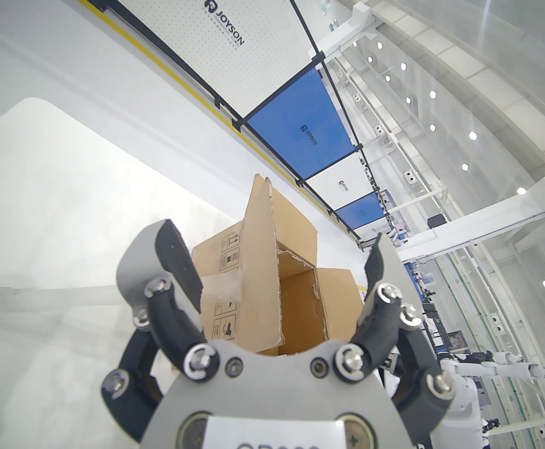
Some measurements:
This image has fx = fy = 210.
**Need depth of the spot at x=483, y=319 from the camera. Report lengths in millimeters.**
Estimated at 6577 millimeters.

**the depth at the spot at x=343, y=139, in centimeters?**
Its depth is about 281 centimeters.

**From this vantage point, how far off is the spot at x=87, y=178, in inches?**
Roughly 13 inches.

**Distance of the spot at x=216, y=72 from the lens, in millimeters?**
1843 millimeters or so.

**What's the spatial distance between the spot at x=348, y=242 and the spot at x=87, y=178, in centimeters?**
That's roughly 521 centimeters.

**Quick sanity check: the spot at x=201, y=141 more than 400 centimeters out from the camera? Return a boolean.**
False

